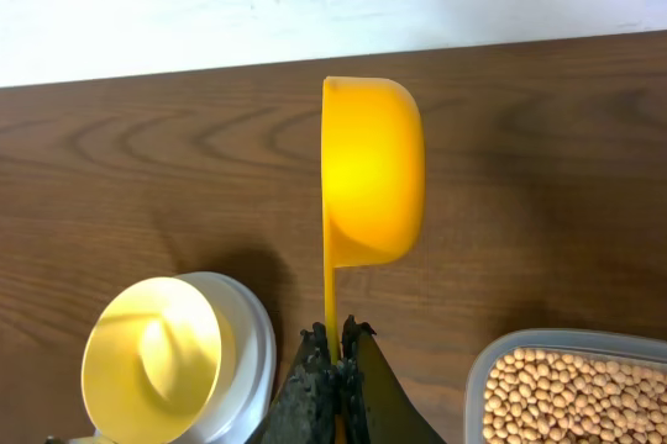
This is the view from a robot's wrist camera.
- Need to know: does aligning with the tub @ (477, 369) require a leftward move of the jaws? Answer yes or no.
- no
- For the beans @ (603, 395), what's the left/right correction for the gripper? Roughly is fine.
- 165 millimetres right
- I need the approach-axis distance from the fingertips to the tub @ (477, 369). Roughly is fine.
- roughly 113 millimetres
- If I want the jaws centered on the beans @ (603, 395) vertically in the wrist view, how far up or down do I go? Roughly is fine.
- 123 millimetres down
